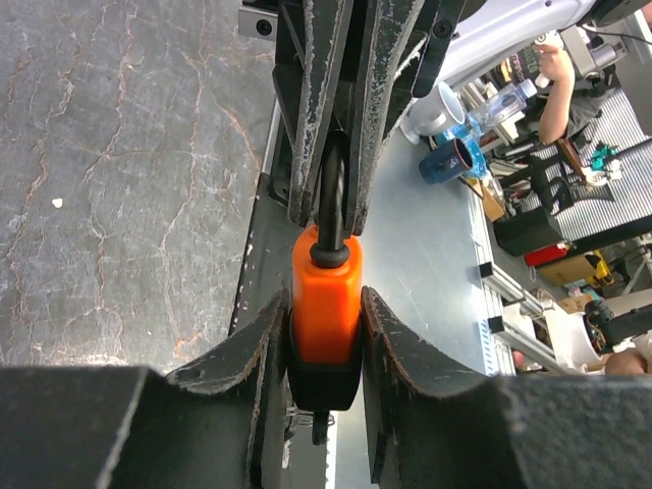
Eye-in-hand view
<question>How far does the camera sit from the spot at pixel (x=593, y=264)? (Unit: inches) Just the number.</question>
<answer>160.6</answer>
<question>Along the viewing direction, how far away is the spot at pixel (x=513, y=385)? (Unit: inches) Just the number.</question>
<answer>1.3</answer>
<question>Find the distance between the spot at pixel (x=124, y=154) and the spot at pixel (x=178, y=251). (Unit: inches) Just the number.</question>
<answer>3.5</answer>
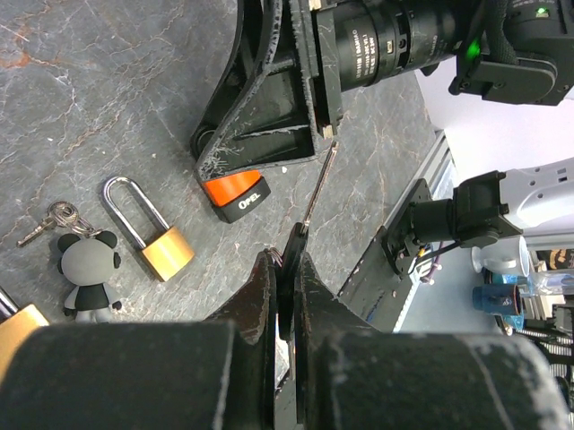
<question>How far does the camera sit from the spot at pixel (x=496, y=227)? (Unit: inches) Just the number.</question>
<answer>17.3</answer>
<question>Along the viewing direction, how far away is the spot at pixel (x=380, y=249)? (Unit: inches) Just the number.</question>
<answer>18.6</answer>
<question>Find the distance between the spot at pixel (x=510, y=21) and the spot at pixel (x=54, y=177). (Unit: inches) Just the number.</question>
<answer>11.5</answer>
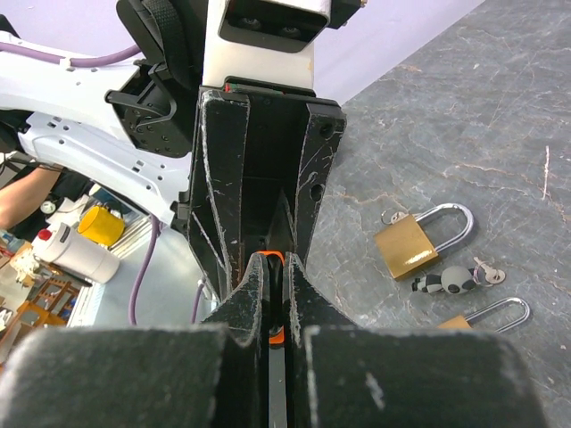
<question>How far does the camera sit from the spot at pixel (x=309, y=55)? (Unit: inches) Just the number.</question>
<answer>7.0</answer>
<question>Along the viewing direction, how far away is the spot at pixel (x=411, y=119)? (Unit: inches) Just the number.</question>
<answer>20.1</answer>
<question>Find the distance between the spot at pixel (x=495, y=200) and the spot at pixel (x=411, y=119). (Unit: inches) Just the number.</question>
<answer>8.0</answer>
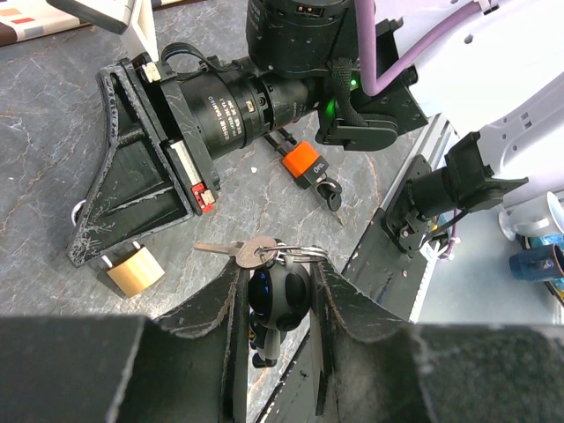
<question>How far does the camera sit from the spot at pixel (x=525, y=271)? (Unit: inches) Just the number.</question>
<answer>25.6</answer>
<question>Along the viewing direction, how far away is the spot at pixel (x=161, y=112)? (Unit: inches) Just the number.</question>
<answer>7.8</answer>
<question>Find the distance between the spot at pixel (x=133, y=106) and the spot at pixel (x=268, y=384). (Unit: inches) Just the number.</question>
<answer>9.4</answer>
